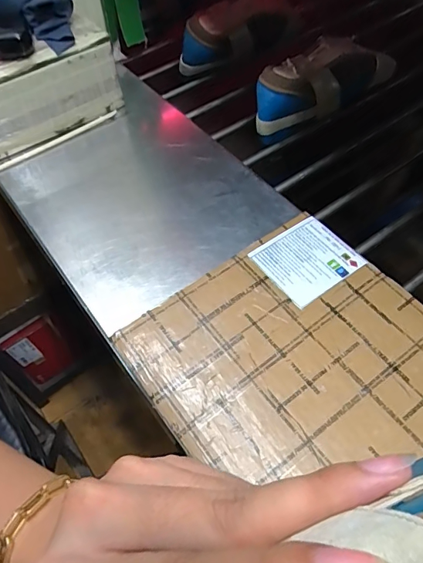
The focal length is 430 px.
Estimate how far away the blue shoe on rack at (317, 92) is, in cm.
58.9
